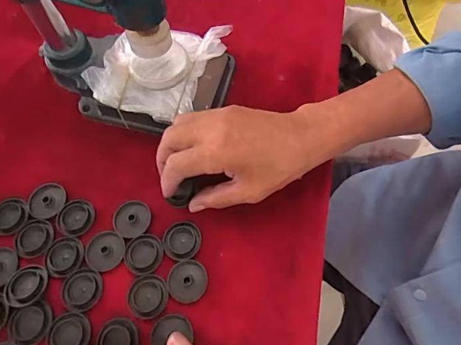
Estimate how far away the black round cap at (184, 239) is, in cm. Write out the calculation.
Edges: (182, 222), (182, 260)
Actual size ≈ 3.4 cm
Size in pixels = 260 − 222 = 38 px
Focal length ≈ 380 px
Distance = focal length × actual size ÷ size in pixels = 380 × 3.4 ÷ 38 = 34.0 cm
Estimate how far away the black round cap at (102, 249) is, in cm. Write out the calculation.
Edges: (105, 231), (105, 272)
Actual size ≈ 3.7 cm
Size in pixels = 272 − 231 = 41 px
Distance = focal length × actual size ÷ size in pixels = 380 × 3.7 ÷ 41 = 34.3 cm
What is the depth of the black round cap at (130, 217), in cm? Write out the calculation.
Edges: (112, 220), (151, 220)
Actual size ≈ 3.6 cm
Size in pixels = 151 − 112 = 39 px
Distance = focal length × actual size ÷ size in pixels = 380 × 3.6 ÷ 39 = 35.1 cm
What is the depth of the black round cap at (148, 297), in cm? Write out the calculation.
Edges: (148, 275), (148, 320)
Actual size ≈ 3.7 cm
Size in pixels = 320 − 275 = 45 px
Distance = focal length × actual size ÷ size in pixels = 380 × 3.7 ÷ 45 = 31.2 cm
